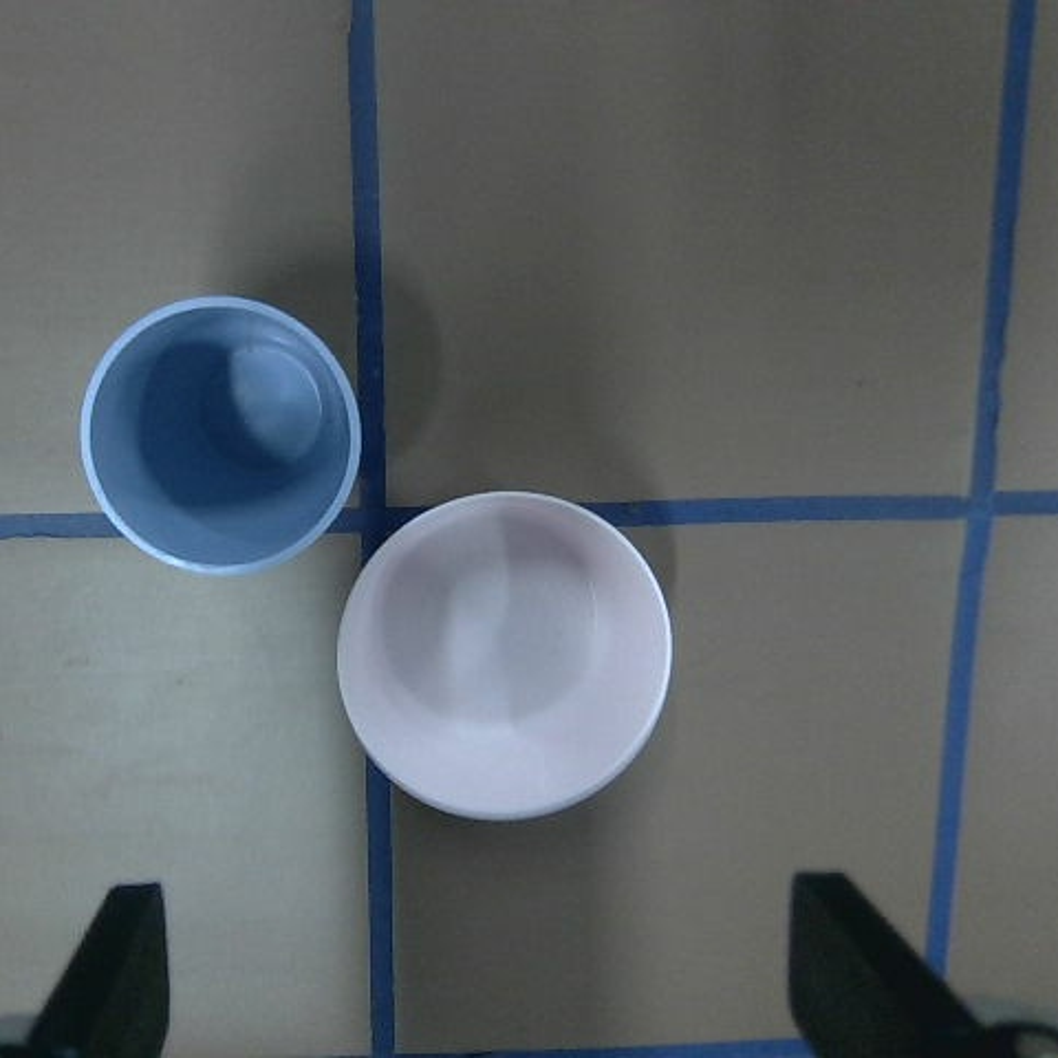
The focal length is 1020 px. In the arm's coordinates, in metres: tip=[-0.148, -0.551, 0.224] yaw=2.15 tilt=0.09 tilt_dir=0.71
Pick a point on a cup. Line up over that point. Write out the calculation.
Cup: pixel (221, 424)
Where the gripper would land: (416, 559)
Offset right in the image ≈ -0.074 m
Offset up in the image ≈ 0.053 m
Image right, in the arm's axes = (cos(yaw), sin(yaw)) = (cos(2.15), sin(2.15)) = (-0.547, 0.837)
Image up, in the arm's axes = (-sin(yaw), cos(yaw)) = (-0.837, -0.547)
Move = offset right × image right + offset up × image up = -0.074 × (-0.547, 0.837) + 0.053 × (-0.837, -0.547) = (-0.004, -0.091) m
Target = tip + move = (-0.148, -0.551) + (-0.004, -0.091) = (-0.152, -0.642) m
Length of the move = √((-0.004)² + (-0.091)²) = 0.091 m
Lined up before moving (within 0.02 m)? 0.091 ≥ 0.02, so no
